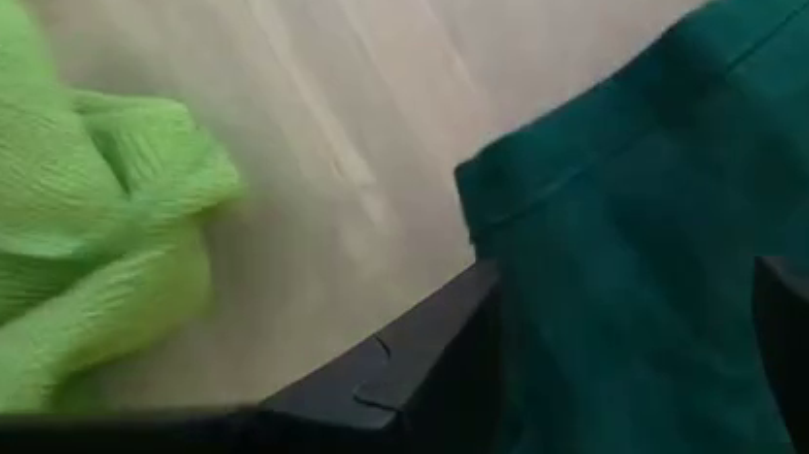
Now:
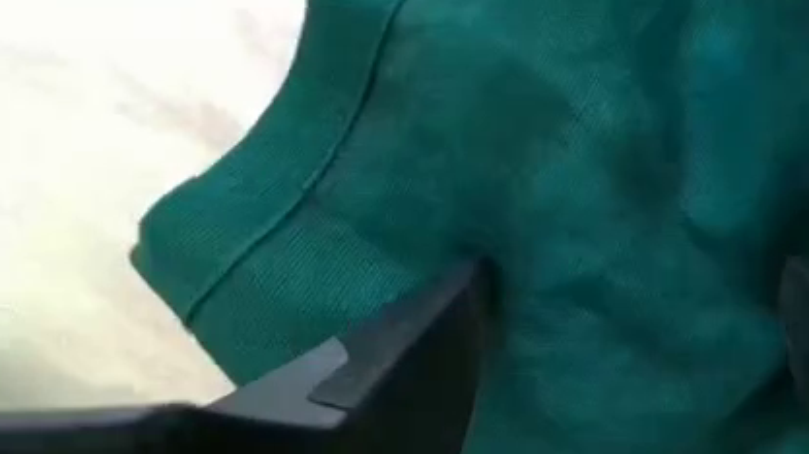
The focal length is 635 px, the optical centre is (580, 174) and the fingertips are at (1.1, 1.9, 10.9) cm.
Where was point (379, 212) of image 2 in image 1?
[645, 206]
